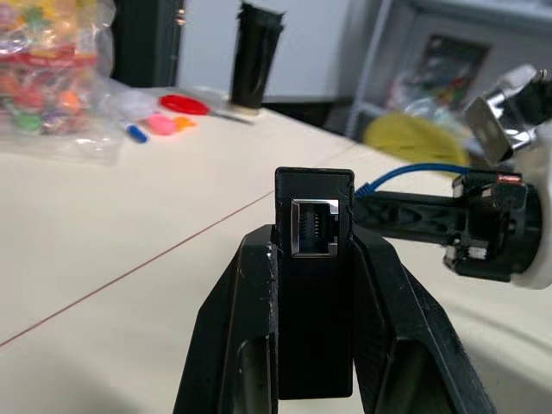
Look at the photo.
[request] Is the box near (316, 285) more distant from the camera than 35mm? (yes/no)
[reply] Yes.
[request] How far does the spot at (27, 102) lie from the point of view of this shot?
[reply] Roughly 314mm.
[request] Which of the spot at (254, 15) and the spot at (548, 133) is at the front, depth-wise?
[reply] The spot at (548, 133).
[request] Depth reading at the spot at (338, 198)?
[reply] Roughly 87mm.
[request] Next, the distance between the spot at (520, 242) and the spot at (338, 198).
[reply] Roughly 126mm.
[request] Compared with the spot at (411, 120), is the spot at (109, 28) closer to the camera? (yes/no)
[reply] Yes.
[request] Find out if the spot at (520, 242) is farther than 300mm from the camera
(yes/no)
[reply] No.
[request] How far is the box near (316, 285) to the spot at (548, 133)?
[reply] Roughly 155mm.
